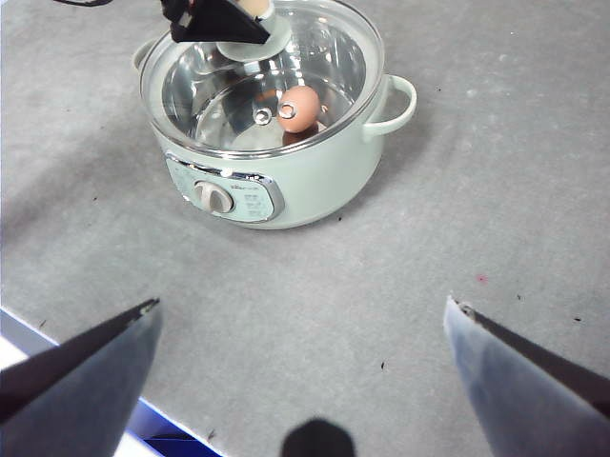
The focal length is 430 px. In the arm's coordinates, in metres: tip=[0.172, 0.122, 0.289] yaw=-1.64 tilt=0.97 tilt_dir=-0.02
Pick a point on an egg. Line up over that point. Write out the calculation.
Egg: pixel (301, 108)
Going straight down, the gripper lands at: (332, 444)
Gap right in the image ≈ -0.023 m
Gap up in the image ≈ 0.288 m
Image right, in the arm's axes = (cos(yaw), sin(yaw)) = (cos(-1.64), sin(-1.64)) = (-0.069, -0.998)
Image up, in the arm's axes = (-sin(yaw), cos(yaw)) = (0.998, -0.069)
Move = gap right × image right + gap up × image up = -0.023 × (-0.069, -0.998) + 0.288 × (0.998, -0.069) = (0.289, 0.003) m
New position = tip + move = (0.172, 0.122) + (0.289, 0.003) = (0.461, 0.125) m
Distance to move = √(0.289² + 0.003²) = 0.289 m
Lined up to begin with (within 0.02 m)? 0.289 ≥ 0.02, so no
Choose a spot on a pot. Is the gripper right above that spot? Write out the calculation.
Pot: pixel (286, 190)
Going straight down, the gripper lands at: (332, 444)
Gap right in the image ≈ -0.037 m
Gap up in the image ≈ 0.198 m
Image right, in the arm's axes = (cos(yaw), sin(yaw)) = (cos(-1.64), sin(-1.64)) = (-0.069, -0.998)
Image up, in the arm's axes = (-sin(yaw), cos(yaw)) = (0.998, -0.069)
Move = gap right × image right + gap up × image up = -0.037 × (-0.069, -0.998) + 0.198 × (0.998, -0.069) = (0.200, 0.023) m
New position = tip + move = (0.172, 0.122) + (0.200, 0.023) = (0.372, 0.145) m
Distance to move = √(0.200² + 0.023²) = 0.201 m
Lined up (within 0.02 m)? 0.201 ≥ 0.02, so no
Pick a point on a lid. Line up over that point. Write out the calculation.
Lid: pixel (218, 95)
Going straight down, the gripper lands at: (332, 444)
Gap right in the image ≈ -0.121 m
Gap up in the image ≈ 0.346 m
Image right, in the arm's axes = (cos(yaw), sin(yaw)) = (cos(-1.64), sin(-1.64)) = (-0.069, -0.998)
Image up, in the arm's axes = (-sin(yaw), cos(yaw)) = (0.998, -0.069)
Move = gap right × image right + gap up × image up = -0.121 × (-0.069, -0.998) + 0.346 × (0.998, -0.069) = (0.354, 0.097) m
New position = tip + move = (0.172, 0.122) + (0.354, 0.097) = (0.526, 0.219) m
Distance to move = √(0.354² + 0.097²) = 0.367 m
Lined up to begin with (within 0.02 m)? 0.367 ≥ 0.02, so no
